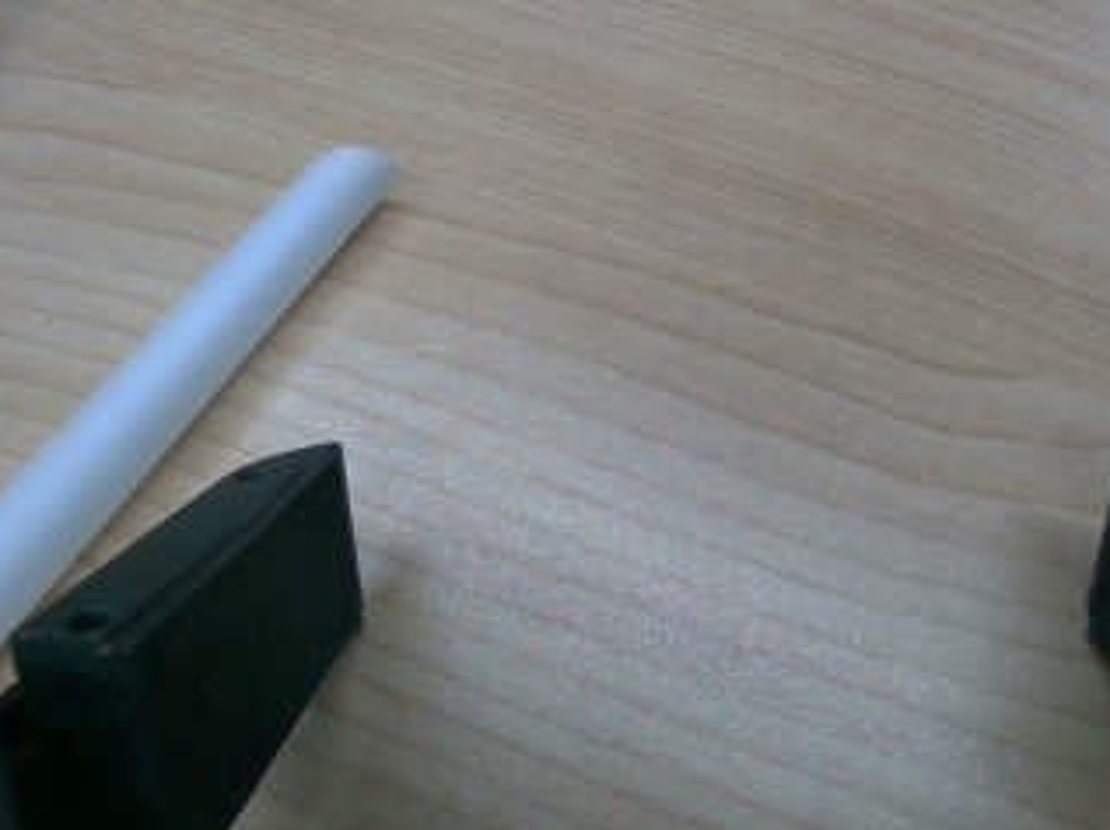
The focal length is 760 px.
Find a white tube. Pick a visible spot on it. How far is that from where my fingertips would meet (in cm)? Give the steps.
Where the fingertips would meet: pixel (713, 478), depth ~ 11.2 cm
White tube: pixel (19, 544), depth ~ 9.5 cm
Ahead = object depth - fingertip depth = 9.5 - 11.2 = -1.7 cm
Right of the fingertips ~ -8.9 cm
Down from the fingertips ~ 0.7 cm
Total distance = sqrt(ahead**2 + right**2 + down**2) = sqrt((-1.7)**2 + (-8.9)**2 + 0.7**2) = 9.1 cm
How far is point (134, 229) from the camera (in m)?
0.13
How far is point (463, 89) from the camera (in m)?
0.14
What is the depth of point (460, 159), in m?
0.13
